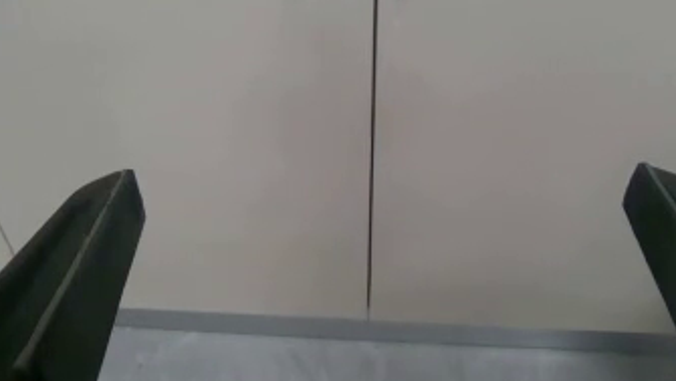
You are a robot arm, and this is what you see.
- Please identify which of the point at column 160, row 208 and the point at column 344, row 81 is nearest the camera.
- the point at column 344, row 81
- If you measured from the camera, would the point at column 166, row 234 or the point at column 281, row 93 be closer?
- the point at column 281, row 93
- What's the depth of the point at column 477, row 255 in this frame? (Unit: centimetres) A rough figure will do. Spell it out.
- seventy-one centimetres
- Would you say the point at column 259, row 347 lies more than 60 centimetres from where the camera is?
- yep
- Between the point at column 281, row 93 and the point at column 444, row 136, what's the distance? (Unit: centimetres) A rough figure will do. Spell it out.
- fifteen centimetres
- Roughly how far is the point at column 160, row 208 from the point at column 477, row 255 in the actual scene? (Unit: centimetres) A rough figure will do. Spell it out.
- thirty-four centimetres
